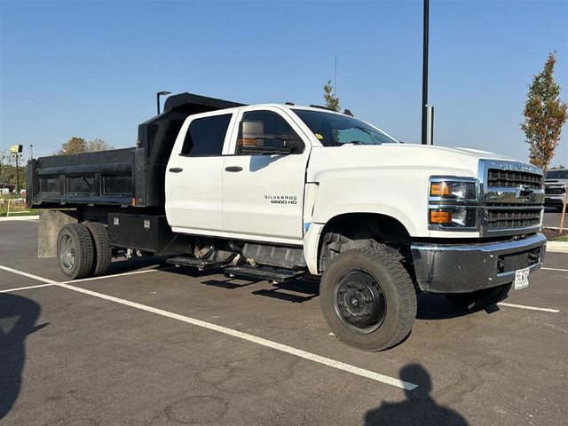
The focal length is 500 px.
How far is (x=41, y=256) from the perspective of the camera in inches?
343

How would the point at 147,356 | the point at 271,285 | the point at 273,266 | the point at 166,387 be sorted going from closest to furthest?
1. the point at 166,387
2. the point at 147,356
3. the point at 273,266
4. the point at 271,285

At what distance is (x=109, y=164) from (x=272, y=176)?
306 cm

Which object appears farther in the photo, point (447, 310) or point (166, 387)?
point (447, 310)

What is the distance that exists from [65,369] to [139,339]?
868 mm

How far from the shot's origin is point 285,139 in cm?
495

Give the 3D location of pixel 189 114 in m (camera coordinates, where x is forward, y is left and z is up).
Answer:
(7.02, 1.33, 1.39)

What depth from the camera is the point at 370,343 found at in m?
4.35

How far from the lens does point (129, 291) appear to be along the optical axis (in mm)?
7020

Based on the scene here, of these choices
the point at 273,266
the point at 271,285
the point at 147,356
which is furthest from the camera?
the point at 271,285

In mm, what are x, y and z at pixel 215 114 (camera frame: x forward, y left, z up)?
(6258, 859, 1225)

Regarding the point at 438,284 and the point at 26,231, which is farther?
the point at 26,231

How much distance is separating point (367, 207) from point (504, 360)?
1711mm

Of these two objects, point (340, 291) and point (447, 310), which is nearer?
point (340, 291)

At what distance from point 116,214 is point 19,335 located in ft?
9.16

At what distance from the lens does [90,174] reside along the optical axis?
7.58m

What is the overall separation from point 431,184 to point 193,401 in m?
2.43

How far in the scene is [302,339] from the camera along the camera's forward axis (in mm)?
4773

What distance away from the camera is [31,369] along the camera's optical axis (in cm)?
403

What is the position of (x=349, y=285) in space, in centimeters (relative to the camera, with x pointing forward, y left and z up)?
(452, -59, -65)

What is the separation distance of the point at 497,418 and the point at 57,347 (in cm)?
371

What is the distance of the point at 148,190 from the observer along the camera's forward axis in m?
6.63

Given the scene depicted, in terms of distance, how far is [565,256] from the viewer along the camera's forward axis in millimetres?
10508
